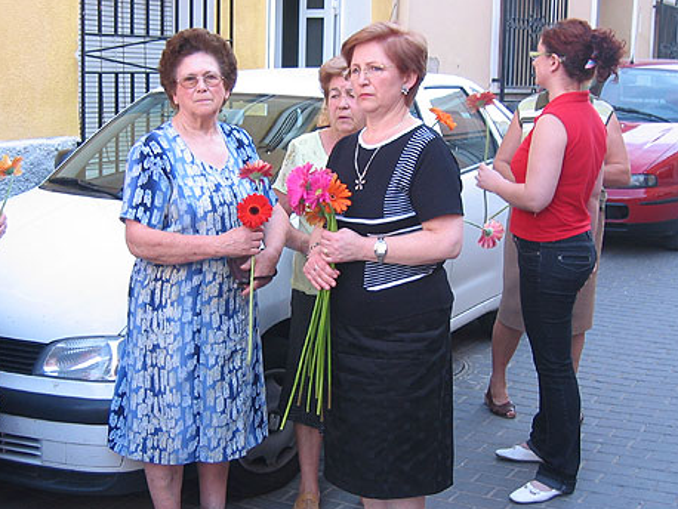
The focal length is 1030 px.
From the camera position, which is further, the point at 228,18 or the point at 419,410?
the point at 228,18

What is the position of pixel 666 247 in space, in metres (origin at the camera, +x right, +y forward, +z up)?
(3.32, 10.59, 0.07)

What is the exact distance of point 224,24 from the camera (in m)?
9.67

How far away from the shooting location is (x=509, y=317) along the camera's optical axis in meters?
5.06

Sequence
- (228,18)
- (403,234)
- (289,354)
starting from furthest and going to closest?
(228,18) > (289,354) > (403,234)

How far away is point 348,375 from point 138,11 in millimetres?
6552

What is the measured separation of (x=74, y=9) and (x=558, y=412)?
5.51m

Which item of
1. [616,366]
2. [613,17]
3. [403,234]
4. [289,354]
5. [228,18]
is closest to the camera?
[403,234]

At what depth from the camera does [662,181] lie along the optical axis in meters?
9.83

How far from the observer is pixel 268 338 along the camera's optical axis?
4.38 metres

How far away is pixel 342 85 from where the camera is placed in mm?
4112

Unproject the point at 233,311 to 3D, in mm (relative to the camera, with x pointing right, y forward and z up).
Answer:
(-386, 3760, -208)

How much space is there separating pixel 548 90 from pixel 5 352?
247 centimetres

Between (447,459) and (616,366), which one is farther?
(616,366)

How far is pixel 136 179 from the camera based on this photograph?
3555mm

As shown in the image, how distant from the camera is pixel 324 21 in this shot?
11.8 metres

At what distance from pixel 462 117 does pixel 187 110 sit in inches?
107

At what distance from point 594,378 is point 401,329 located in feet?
10.8

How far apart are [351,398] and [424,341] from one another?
1.04 ft

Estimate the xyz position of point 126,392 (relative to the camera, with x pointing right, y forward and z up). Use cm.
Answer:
(-76, 367, -49)

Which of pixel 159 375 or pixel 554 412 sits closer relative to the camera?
pixel 159 375

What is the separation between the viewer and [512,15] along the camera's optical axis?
1499 centimetres

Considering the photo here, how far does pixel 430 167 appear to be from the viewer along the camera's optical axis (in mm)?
3289
